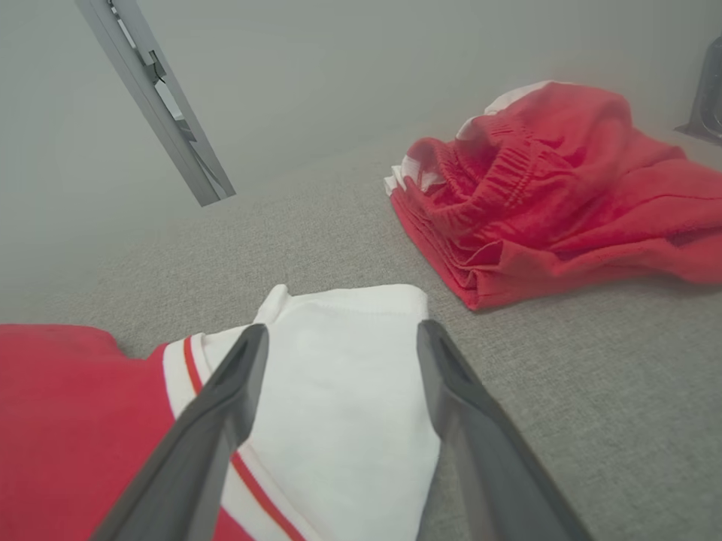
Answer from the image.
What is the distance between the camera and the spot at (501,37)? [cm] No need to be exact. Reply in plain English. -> Roughly 62 cm.
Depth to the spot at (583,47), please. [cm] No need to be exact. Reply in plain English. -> 65 cm, roughly.
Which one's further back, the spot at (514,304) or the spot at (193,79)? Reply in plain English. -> The spot at (193,79) sits farther back.
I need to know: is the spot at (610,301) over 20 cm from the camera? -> no
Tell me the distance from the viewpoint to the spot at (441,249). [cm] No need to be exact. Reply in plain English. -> Close to 21 cm.
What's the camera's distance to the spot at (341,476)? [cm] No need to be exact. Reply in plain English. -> 12 cm.
